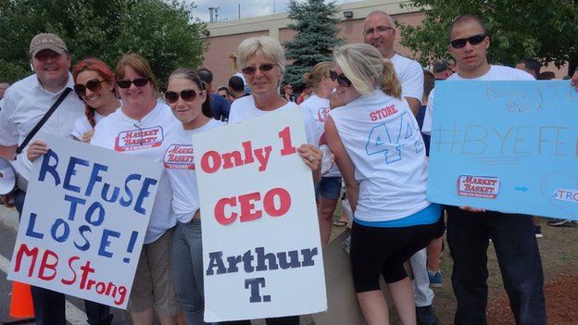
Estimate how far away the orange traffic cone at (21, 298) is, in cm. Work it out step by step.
Endpoints: (19, 282), (19, 318)
True size ≈ 30.4 cm
Size in pixels = 318 - 282 = 36 px
Focal length ≈ 490 px
Depth = focal length * true size / size in pixels = 490 * 30.4 / 36 = 413.8 cm
